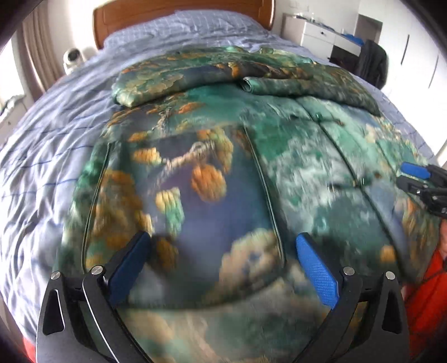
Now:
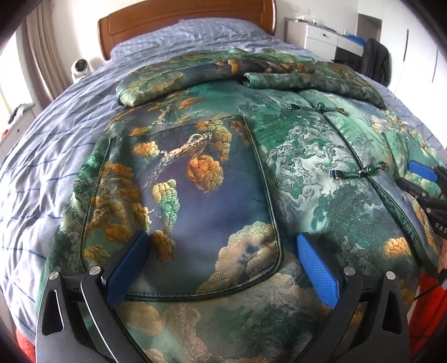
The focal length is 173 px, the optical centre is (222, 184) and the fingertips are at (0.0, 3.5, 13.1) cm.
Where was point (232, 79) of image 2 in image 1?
[231, 83]
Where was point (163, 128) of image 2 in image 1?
[163, 135]
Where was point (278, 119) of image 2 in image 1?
[277, 129]
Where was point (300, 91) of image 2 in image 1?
[298, 98]
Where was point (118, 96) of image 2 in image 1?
[114, 95]
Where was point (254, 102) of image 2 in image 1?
[255, 110]
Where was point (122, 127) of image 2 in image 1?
[120, 131]
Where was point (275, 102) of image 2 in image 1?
[275, 111]
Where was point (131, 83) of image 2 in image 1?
[129, 82]
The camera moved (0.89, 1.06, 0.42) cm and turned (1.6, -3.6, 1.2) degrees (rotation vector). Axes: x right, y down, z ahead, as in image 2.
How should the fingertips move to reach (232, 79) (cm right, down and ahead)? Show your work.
In image 1: (231, 83)
Lens distortion: too large to triangulate
Depth ≈ 20.3 cm
Right of the camera ≈ 1.3 cm
Down from the camera ≈ -14.2 cm
Offset = (right, down, depth) - fingertips = (1.3, -14.2, 20.3) - (0.0, 3.5, 13.1) = (1.3, -17.7, 7.2) cm
Between the fingers? no
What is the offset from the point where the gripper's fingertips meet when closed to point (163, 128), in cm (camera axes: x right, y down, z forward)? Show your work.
In image 1: (163, 135)
Lens distortion: too large to triangulate
Depth ≈ 13.9 cm
Right of the camera ≈ -5.1 cm
Down from the camera ≈ -4.9 cm
Offset = (right, down, depth) - fingertips = (-5.1, -4.9, 13.9) - (0.0, 3.5, 13.1) = (-5.1, -8.4, 0.8) cm
Between the fingers? no
